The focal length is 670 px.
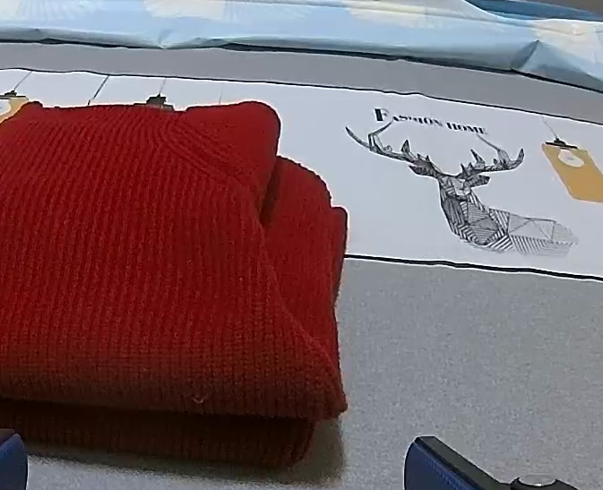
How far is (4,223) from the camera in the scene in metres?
0.36

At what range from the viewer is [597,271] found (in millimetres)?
525

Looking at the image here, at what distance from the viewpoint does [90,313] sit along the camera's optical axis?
1.038ft

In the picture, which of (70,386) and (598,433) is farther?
(598,433)

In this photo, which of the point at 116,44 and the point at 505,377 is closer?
the point at 505,377

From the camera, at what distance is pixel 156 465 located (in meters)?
0.33

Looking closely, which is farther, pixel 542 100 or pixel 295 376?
pixel 542 100

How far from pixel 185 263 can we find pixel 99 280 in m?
0.04

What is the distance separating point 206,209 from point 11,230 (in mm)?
112

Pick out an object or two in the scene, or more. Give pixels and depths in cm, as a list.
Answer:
- folded red sweater (124, 280): 33.2 cm
- grey bed (581, 401): 40.2 cm

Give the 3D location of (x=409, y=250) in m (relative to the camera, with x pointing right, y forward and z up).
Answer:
(0.084, 0.519, -0.004)

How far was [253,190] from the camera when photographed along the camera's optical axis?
399 mm

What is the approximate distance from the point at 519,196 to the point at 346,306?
25.2cm

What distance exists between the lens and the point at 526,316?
1.532 feet

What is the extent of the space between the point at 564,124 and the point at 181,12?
53.1cm

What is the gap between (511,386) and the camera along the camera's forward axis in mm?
409

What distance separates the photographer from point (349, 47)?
867 mm

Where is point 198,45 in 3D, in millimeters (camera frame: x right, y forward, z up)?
(-130, 848, 263)
